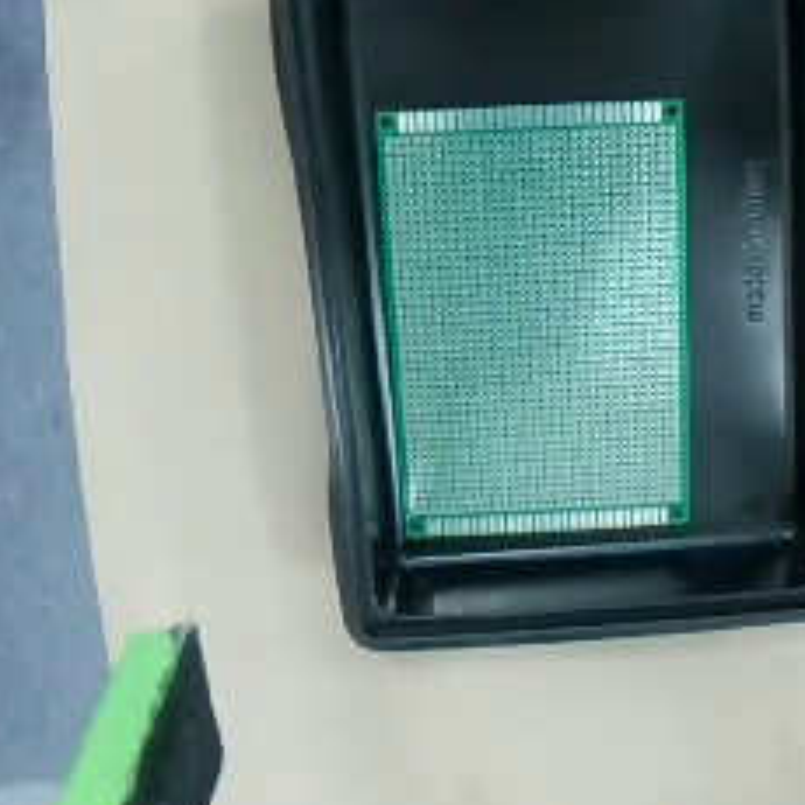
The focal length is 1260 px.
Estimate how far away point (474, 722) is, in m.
0.36
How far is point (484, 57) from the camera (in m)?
0.31
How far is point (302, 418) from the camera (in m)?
0.34
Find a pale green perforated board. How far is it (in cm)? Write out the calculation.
Position in the image: (533, 222)
Opposite edges: (529, 105), (549, 528)
Size in the image = √((549 - 529)² + (528 - 105)²) = 423 px
Actual size ≈ 11.7 cm
Depth = focal length × actual size / size in the image = 1260 × 11.7 / 423 = 34.9 cm
